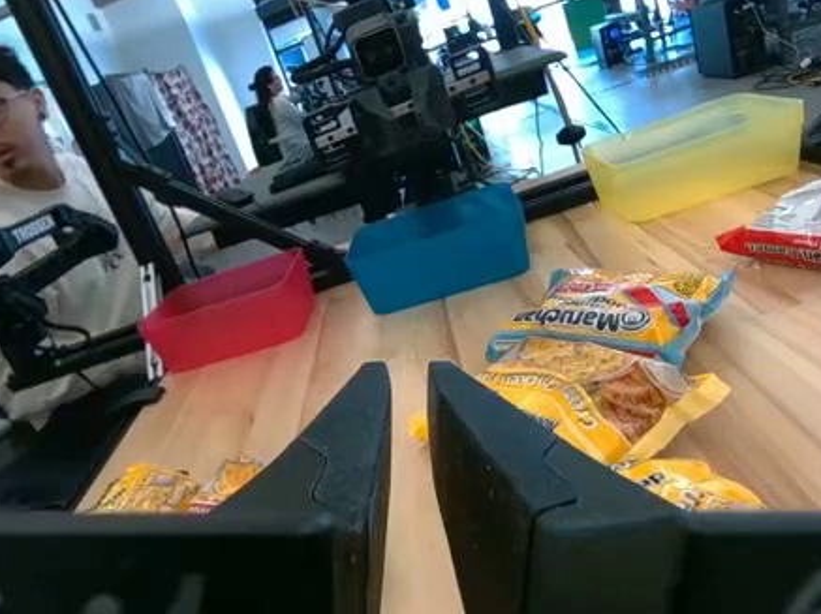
Estimate the straight-line distance from the gripper tips to the yellow packet at pixel (613, 399). Answer: 25 centimetres
